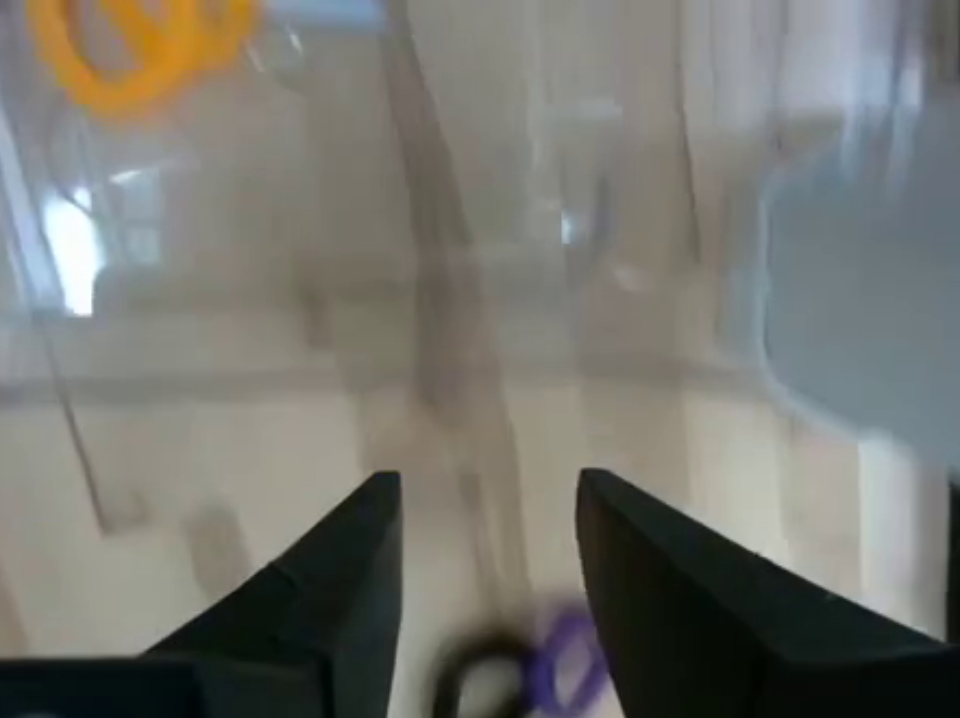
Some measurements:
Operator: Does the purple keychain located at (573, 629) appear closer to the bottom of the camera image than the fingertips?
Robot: Yes.
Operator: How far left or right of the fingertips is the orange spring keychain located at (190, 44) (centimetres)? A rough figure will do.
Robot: Left 8 centimetres.
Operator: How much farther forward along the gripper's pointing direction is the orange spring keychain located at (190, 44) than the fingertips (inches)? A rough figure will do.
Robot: ~5 inches.
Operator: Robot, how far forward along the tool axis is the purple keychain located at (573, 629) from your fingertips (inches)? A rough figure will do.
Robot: ~6 inches.
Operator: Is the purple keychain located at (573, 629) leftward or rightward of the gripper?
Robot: Right.
